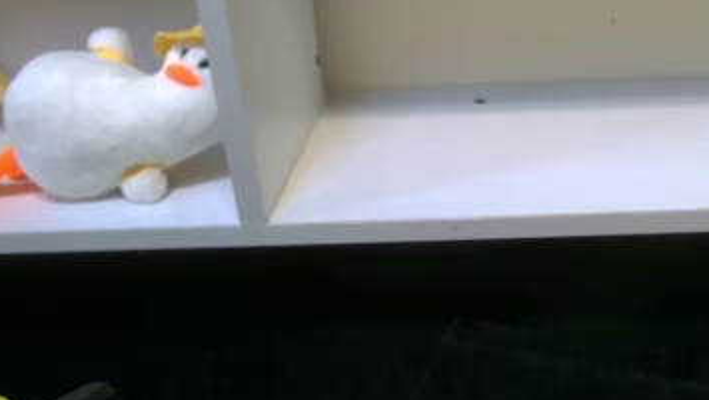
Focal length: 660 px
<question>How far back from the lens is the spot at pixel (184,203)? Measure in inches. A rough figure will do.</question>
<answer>14 inches.</answer>
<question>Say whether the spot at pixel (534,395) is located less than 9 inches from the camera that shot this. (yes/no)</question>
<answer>No.</answer>
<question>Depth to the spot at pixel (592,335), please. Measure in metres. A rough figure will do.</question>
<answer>0.35 metres.</answer>
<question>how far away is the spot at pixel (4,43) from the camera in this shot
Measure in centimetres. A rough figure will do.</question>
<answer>46 centimetres.</answer>
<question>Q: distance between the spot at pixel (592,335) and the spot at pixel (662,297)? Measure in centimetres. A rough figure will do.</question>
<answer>6 centimetres.</answer>
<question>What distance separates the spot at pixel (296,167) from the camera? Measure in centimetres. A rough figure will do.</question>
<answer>37 centimetres.</answer>
